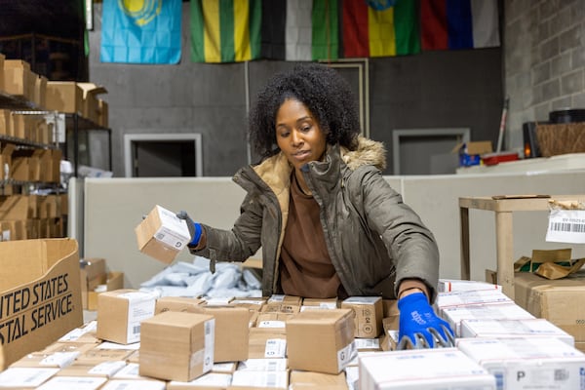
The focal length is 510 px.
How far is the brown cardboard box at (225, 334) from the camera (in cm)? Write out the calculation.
Opposite edges: (224, 307), (224, 362)
Physical size ~ 11.7 cm
Size in the image = 362 - 307 = 55 px
Distance = focal length * physical size / size in the image = 510 * 11.7 / 55 = 108.5 cm
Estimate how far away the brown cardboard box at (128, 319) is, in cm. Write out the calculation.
Opposite edges: (97, 314), (154, 314)
Physical size ~ 14.1 cm
Size in the image = 154 - 97 = 57 px
Distance = focal length * physical size / size in the image = 510 * 14.1 / 57 = 126.2 cm
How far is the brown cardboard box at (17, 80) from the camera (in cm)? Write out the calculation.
Opposite edges: (19, 59), (19, 96)
Physical size ~ 25.2 cm
Size in the image = 96 - 59 = 37 px
Distance = focal length * physical size / size in the image = 510 * 25.2 / 37 = 347.4 cm
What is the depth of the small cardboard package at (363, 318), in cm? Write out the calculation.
Opposite edges: (340, 306), (382, 306)
Physical size ~ 10.7 cm
Size in the image = 382 - 340 = 42 px
Distance = focal length * physical size / size in the image = 510 * 10.7 / 42 = 129.9 cm
